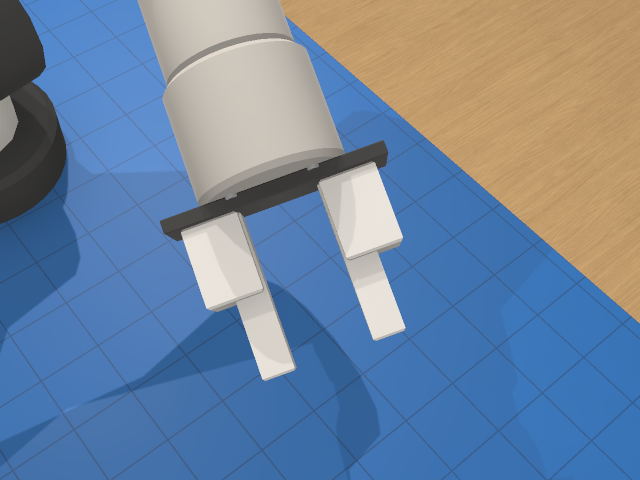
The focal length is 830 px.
range to the point at 357,404 = 44.0 cm
the point at 230,18 depth (from camera) = 31.5 cm
closer to camera (the point at 486,388 vs the point at 198,234) = the point at 198,234
